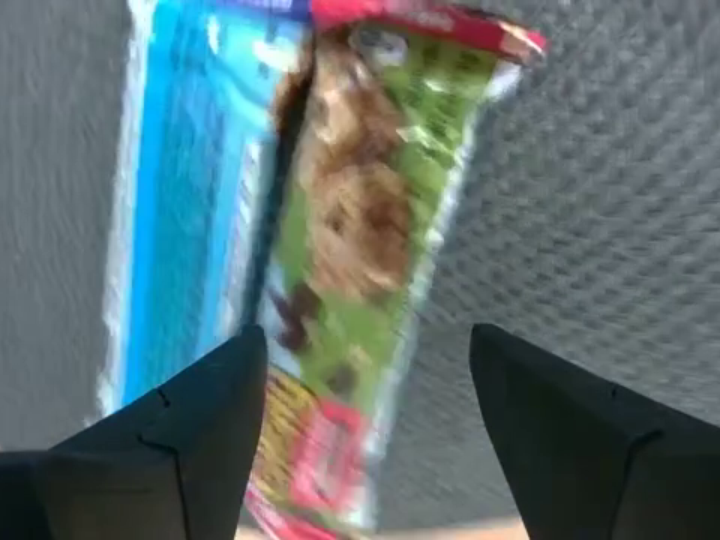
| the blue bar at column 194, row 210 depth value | 10.3 cm |
